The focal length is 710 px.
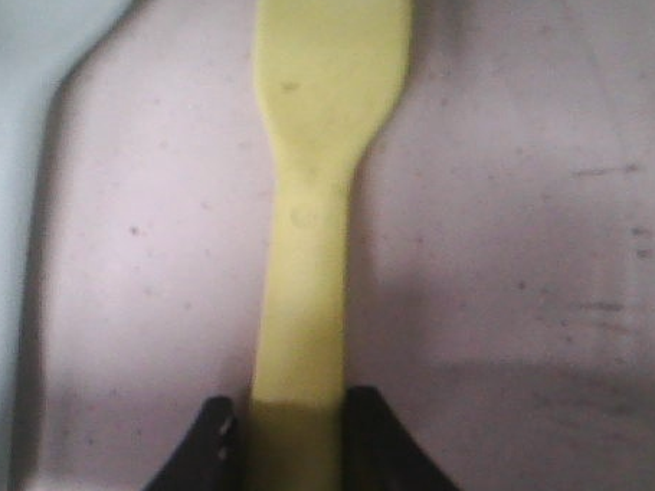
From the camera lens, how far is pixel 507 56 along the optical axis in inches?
4.66

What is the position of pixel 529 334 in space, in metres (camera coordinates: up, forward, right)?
(-0.016, 0.127, 0.035)

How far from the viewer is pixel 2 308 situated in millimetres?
114

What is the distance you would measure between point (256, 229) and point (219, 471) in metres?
0.04

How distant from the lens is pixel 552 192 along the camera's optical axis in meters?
0.12

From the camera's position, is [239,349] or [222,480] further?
[239,349]

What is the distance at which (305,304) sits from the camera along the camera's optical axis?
0.11 m

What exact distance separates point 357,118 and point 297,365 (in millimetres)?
40

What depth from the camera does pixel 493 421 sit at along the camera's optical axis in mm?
128

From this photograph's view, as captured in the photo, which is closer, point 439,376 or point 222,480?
point 222,480

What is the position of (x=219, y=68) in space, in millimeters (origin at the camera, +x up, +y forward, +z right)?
(29, 117, -18)

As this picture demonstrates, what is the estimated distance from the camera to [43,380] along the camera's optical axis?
0.391ft

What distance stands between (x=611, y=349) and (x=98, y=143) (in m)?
0.09

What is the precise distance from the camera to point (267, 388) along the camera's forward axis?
109 mm

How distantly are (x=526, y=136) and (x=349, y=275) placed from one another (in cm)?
3.8

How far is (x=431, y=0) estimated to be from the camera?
11.6 centimetres

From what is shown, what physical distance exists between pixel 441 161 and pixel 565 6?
0.03m

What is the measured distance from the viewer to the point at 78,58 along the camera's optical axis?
4.36 inches

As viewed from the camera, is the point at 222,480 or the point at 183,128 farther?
the point at 183,128

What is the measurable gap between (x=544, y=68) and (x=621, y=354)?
0.05 meters

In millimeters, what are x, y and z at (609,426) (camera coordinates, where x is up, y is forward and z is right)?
(-32, 127, 49)
